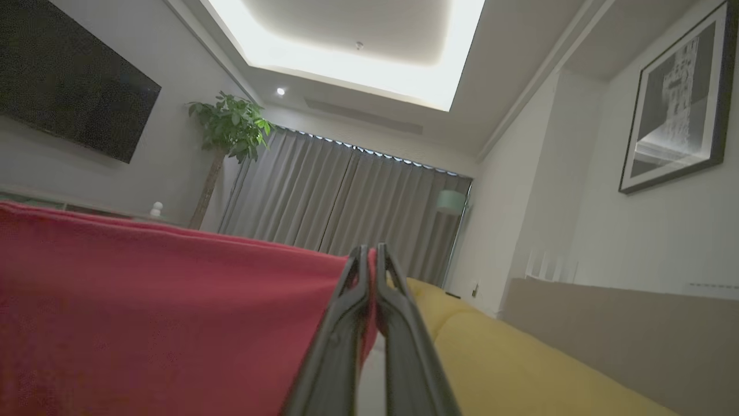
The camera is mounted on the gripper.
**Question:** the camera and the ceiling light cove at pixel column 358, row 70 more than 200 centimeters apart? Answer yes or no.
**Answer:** Yes

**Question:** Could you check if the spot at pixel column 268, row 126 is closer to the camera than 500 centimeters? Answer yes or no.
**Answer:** Yes

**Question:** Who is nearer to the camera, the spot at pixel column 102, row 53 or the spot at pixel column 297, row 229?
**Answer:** The spot at pixel column 102, row 53

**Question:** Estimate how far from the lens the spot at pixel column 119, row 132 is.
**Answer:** About 209 centimeters

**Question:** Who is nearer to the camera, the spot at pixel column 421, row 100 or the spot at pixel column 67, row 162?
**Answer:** The spot at pixel column 67, row 162

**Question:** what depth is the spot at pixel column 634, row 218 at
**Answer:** About 108 centimeters

